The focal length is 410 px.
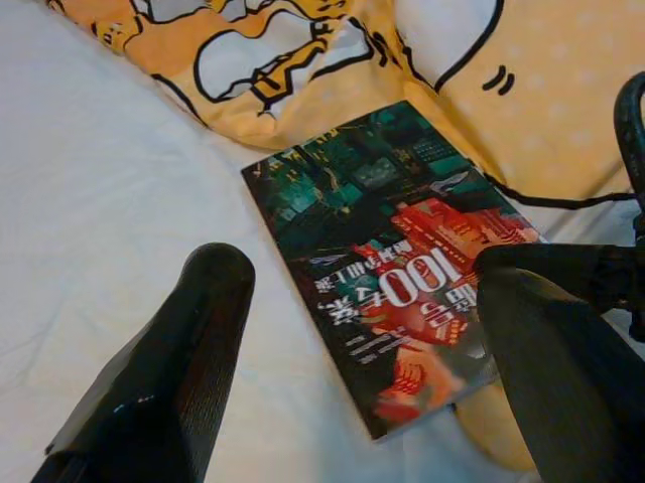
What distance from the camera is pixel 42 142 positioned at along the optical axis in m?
0.38

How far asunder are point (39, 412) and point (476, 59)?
13.78 inches

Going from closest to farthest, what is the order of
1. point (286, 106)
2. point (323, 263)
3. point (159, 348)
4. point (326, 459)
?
point (159, 348)
point (326, 459)
point (323, 263)
point (286, 106)

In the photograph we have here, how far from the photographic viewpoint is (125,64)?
442 millimetres

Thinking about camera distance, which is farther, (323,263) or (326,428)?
(323,263)

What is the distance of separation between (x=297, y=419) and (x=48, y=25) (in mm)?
595

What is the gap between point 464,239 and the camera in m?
0.25

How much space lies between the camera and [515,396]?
0.278ft

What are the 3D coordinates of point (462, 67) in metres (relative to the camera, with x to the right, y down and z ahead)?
(0.096, -0.123, 0.286)

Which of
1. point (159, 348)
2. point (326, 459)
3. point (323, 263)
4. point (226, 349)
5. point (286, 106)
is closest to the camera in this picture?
point (159, 348)

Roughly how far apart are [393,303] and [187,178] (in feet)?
0.63

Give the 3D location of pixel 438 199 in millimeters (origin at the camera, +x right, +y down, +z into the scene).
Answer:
(74, -28, 265)

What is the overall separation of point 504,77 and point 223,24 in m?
0.30

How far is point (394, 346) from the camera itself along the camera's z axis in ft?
0.73

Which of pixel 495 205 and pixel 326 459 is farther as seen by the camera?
pixel 495 205

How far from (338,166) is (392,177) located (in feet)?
0.13

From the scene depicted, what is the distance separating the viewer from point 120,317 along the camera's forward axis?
25.5 cm

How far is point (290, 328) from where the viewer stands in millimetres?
241

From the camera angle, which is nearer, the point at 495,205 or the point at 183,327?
the point at 183,327

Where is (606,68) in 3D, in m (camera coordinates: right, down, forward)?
(0.190, -0.118, 0.274)

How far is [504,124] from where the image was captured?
0.27 m

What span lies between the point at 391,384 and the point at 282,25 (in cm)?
36.2

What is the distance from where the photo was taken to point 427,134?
295 millimetres
